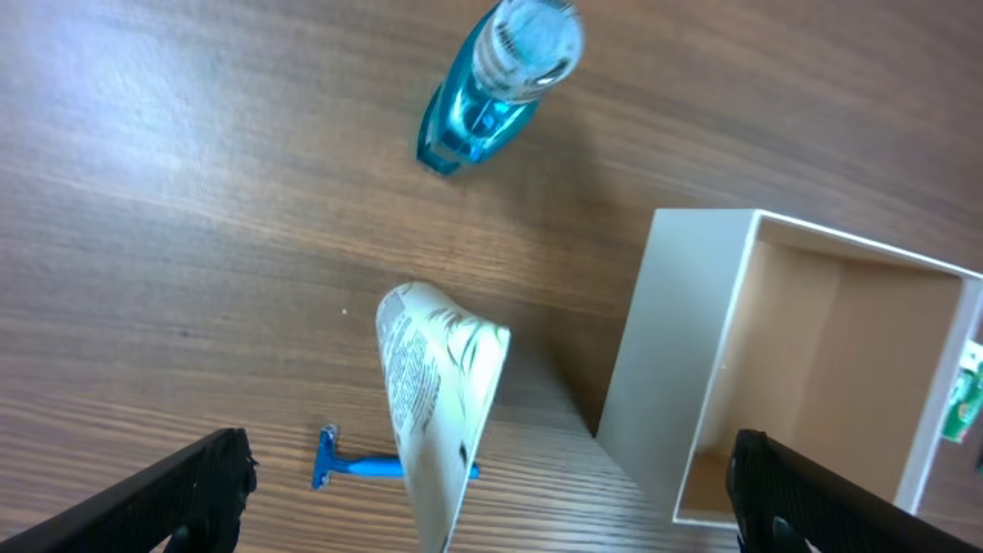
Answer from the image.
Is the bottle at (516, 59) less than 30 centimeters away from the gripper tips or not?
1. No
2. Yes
2.
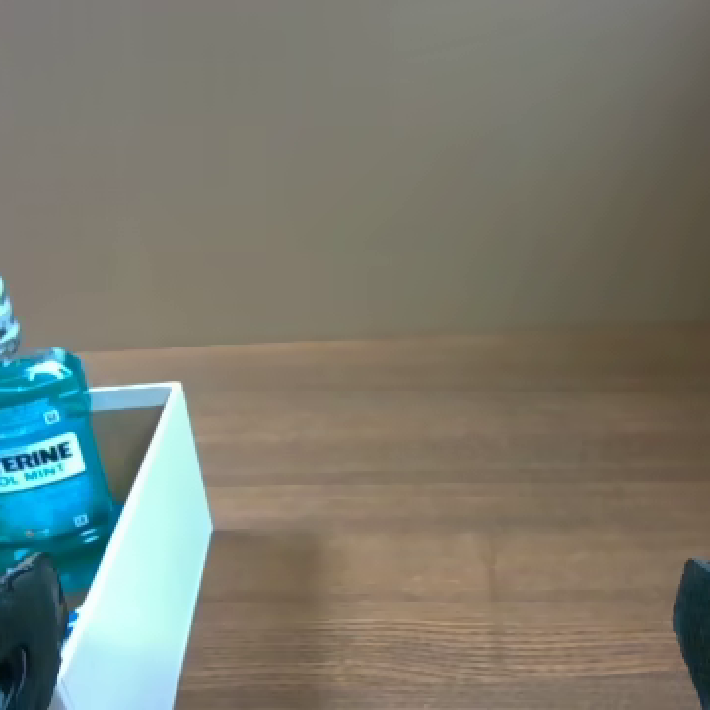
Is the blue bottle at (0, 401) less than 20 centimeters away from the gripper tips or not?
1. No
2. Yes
1.
